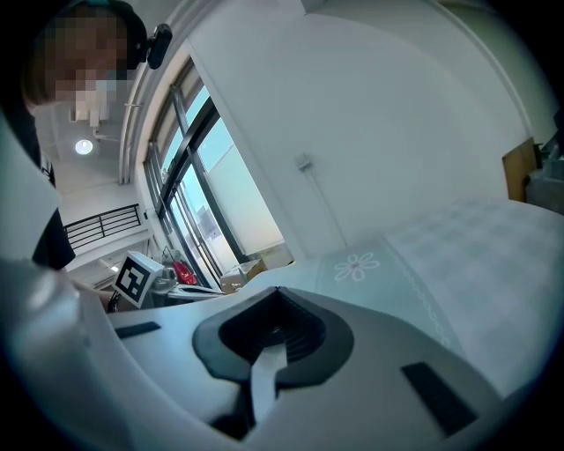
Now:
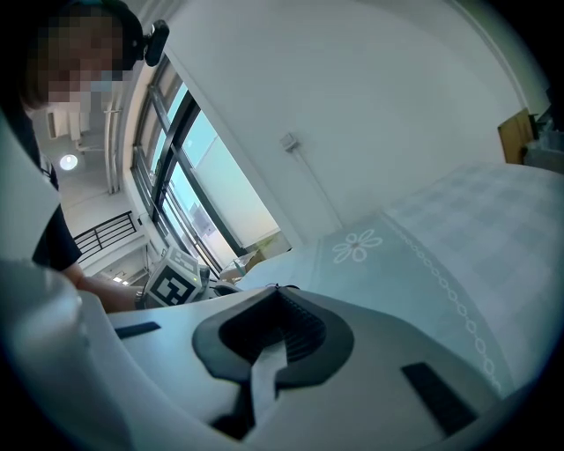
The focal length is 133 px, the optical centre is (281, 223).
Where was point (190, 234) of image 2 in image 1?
[195, 235]
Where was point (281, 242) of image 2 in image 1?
[284, 254]
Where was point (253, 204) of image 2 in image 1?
[260, 214]
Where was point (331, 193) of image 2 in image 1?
[337, 213]
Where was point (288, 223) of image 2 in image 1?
[294, 237]
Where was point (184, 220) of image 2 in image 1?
[190, 221]
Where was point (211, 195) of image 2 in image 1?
[221, 200]
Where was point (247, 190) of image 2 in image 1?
[256, 200]
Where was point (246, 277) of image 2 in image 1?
[248, 284]
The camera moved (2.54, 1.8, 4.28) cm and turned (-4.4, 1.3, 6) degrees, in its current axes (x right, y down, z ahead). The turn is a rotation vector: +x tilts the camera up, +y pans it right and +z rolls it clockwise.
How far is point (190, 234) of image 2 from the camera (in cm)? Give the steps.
In image 1: (195, 235)
Lens distortion: too large to triangulate
Depth by eye: about 200.4 cm
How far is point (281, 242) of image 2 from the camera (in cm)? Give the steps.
In image 1: (284, 254)
Lens distortion: small
With the camera's turn undone = (284, 254) rotated by (4.4, -1.3, -6) degrees = (284, 243)
Parallax in x = 284 - 281 = 3 px, too small to triangulate
Depth by eye: about 158.8 cm
